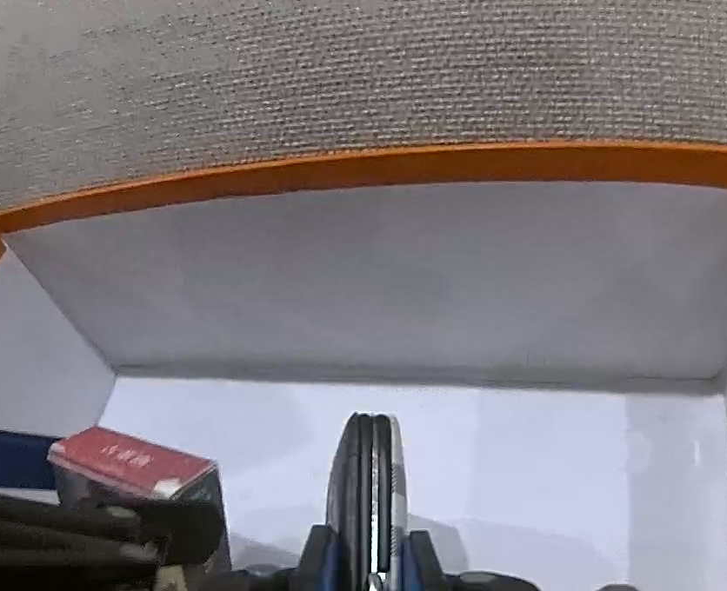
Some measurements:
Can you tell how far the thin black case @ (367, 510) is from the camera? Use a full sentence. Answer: Seen from the camera, the thin black case @ (367, 510) lies at a depth of 0.122 meters.
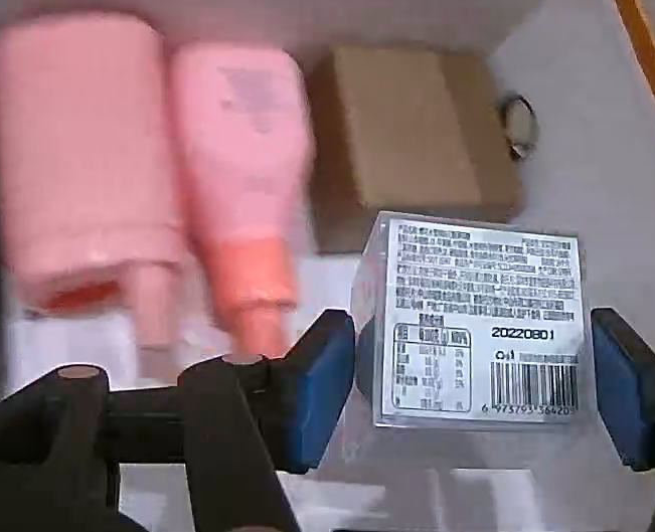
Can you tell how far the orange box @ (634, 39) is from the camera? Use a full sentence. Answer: Seen from the camera, the orange box @ (634, 39) lies at a depth of 0.184 meters.
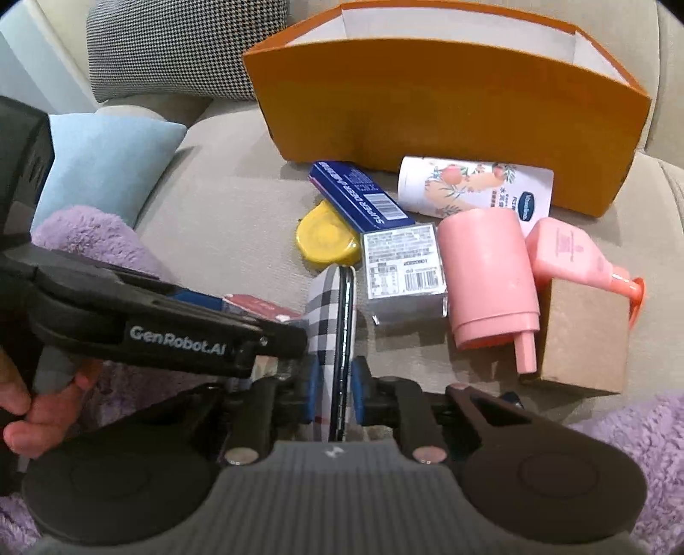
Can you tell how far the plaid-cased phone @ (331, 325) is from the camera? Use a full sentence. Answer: Seen from the camera, the plaid-cased phone @ (331, 325) lies at a depth of 0.135 meters.
